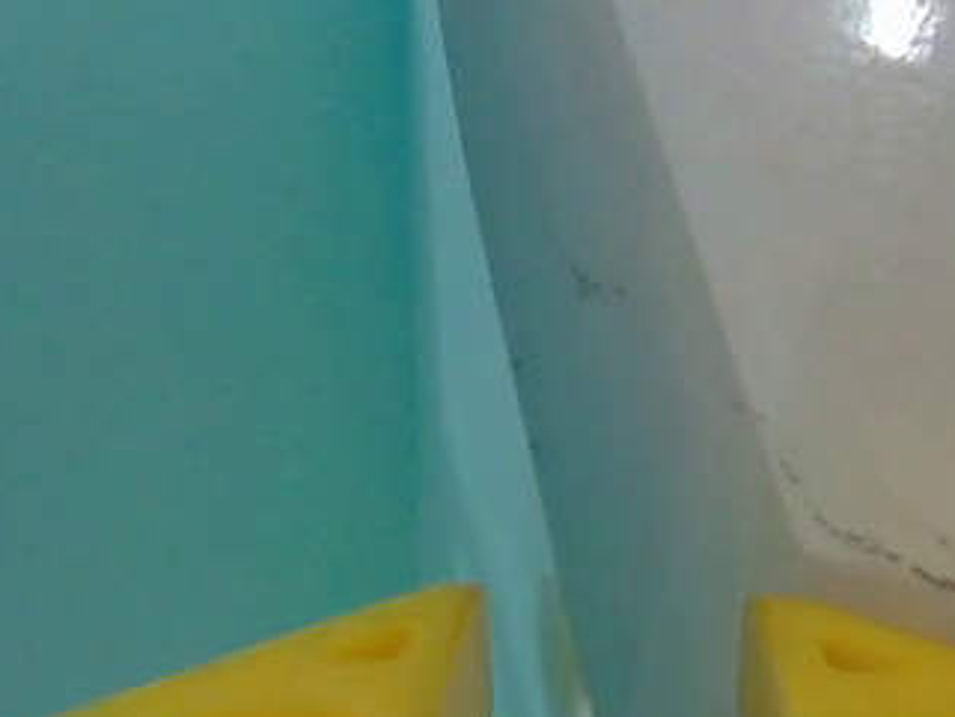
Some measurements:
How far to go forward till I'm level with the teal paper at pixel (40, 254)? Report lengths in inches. 0.9 inches
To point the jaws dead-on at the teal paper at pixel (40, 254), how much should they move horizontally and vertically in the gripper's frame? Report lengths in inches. left 2.1 inches; up 0.9 inches
